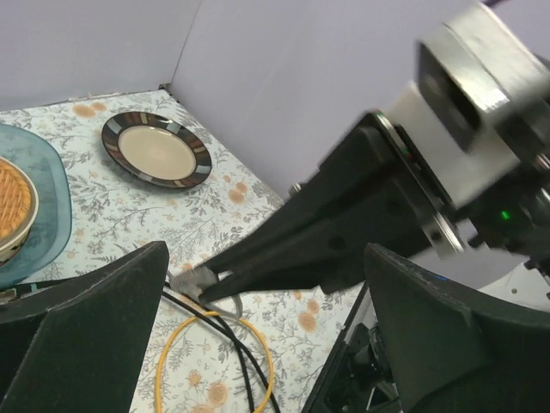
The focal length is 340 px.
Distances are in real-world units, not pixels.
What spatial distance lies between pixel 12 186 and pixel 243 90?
1.768 feet

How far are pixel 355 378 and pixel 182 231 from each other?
15.64 inches

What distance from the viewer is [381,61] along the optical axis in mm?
655

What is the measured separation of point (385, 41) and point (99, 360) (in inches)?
27.97

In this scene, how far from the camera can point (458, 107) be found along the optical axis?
13.2cm

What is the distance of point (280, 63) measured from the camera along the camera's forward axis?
75.4 centimetres

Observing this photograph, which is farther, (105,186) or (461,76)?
(105,186)

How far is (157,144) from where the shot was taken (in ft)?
2.34

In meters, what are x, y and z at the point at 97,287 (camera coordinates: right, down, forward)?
(-0.047, 0.021, 0.091)

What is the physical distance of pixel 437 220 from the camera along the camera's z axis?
155 mm

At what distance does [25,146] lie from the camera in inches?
18.60

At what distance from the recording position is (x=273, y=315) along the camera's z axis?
23.33 inches

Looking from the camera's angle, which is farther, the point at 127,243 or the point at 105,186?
the point at 105,186

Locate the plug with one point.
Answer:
(191, 280)

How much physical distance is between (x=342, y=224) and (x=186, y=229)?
1.612 ft

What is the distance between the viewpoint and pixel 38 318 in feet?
0.22

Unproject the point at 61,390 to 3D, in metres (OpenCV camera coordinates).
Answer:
(-0.047, 0.041, 0.075)

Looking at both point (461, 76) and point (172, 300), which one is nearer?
point (461, 76)
